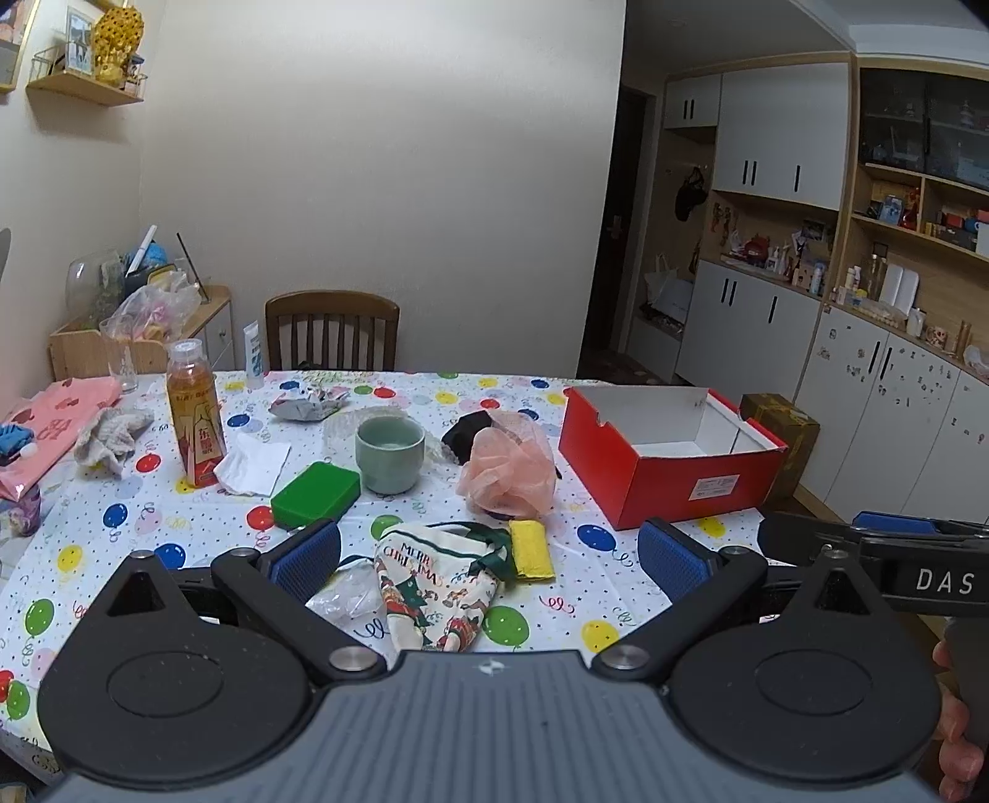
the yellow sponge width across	4.2 centimeters.
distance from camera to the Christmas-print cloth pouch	43.4 centimeters.
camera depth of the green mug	53.5 centimeters.
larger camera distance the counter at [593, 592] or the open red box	The open red box.
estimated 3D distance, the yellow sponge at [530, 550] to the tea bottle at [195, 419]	42.7 centimeters.
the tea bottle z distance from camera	48.4 centimeters.
